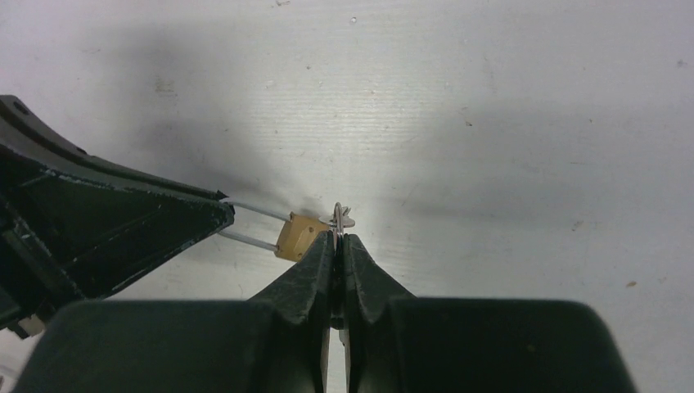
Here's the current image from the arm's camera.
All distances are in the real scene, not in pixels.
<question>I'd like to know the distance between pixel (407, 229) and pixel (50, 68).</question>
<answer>29.1 cm</answer>
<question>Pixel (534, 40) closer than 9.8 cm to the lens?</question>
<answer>No</answer>
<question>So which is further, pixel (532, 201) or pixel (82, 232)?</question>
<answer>Pixel (532, 201)</answer>
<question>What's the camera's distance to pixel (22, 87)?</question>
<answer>27.5 cm</answer>
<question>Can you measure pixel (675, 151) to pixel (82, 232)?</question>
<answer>30.5 cm</answer>
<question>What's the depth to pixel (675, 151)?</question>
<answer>18.8 cm</answer>
